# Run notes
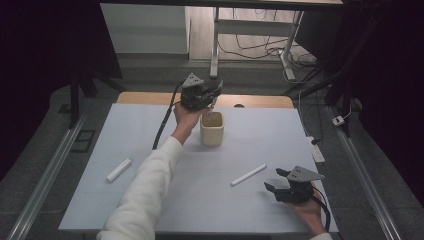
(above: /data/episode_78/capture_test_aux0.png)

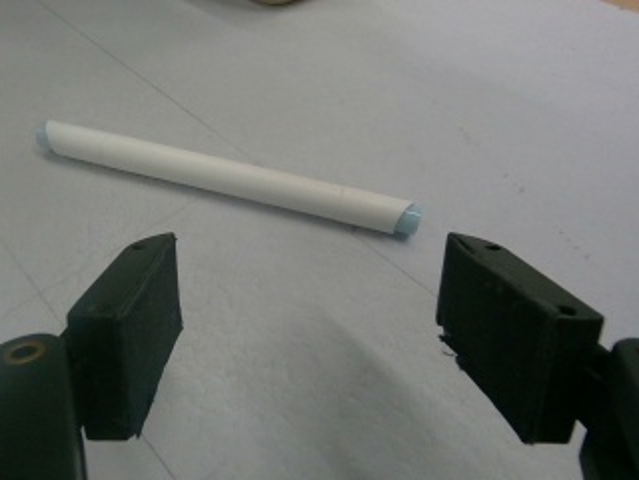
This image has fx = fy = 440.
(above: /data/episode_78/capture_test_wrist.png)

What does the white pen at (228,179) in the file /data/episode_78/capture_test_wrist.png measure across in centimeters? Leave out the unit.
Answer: 1.3
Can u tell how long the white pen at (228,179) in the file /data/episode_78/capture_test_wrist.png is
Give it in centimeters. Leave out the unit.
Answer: 14.5
